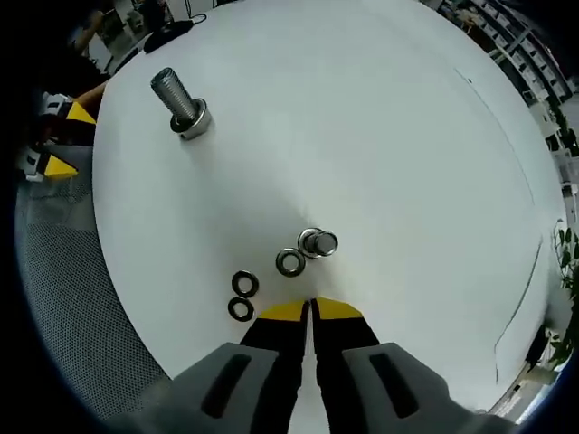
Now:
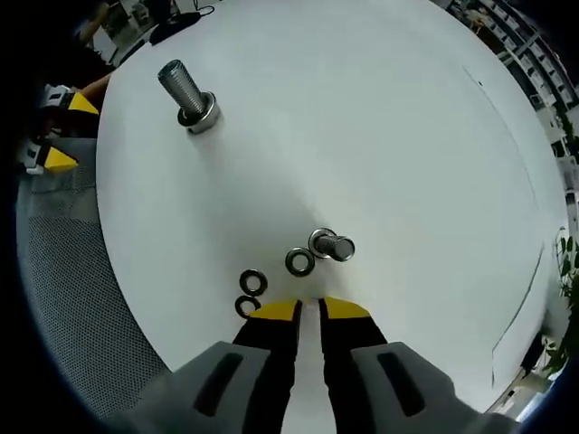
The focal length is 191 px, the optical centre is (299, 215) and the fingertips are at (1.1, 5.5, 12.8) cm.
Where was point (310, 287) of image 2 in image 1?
[301, 287]
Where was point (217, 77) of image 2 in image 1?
[210, 83]
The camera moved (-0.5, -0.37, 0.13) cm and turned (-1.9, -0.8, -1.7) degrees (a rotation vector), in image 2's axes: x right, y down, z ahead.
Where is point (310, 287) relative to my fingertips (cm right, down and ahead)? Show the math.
Same point in image 1: (301, 287)
Lens distortion: small
With the camera's turn undone = (301, 287) rotated by (1.9, 0.8, 1.7) degrees = (302, 280)
Disparity in x = 302 − 310 = -8 px, too small to triangulate
Depth by eye ≈ 12.2 cm
Right of the camera ≈ 0.7 cm
Down from the camera ≈ 4.8 cm
From the fingertips = (right, down, depth) − fingertips = (0.7, 4.8, 12.2) − (1.1, 5.5, 12.8) = (-0.4, -0.7, -0.6) cm
Is that point where the fingertips would close? yes
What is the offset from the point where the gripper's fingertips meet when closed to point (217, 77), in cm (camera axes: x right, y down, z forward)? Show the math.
Same point in image 1: (210, 83)
Lens distortion: too large to triangulate
Depth by eye ≈ 14.2 cm
Right of the camera ≈ -8.3 cm
Down from the camera ≈ -14.0 cm
From the fingertips = (right, down, depth) − fingertips = (-8.3, -14.0, 14.2) − (1.1, 5.5, 12.8) = (-9.4, -19.5, 1.4) cm
Is that point where the fingertips would close? no
